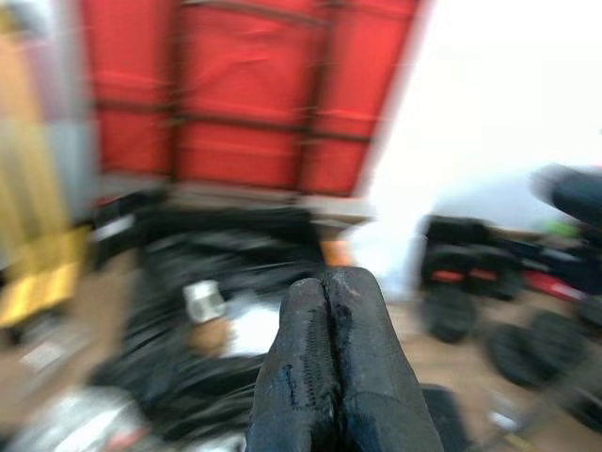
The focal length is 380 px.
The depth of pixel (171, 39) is 90.8 centimeters.
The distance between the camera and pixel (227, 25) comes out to 91.9 centimeters.
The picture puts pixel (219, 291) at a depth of 91.1 centimeters.
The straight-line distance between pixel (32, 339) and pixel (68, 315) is 9.6 centimeters.
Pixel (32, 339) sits 86.6 centimeters from the camera.
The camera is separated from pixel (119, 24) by 89.7 centimeters.
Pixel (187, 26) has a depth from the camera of 90.1 centimeters.
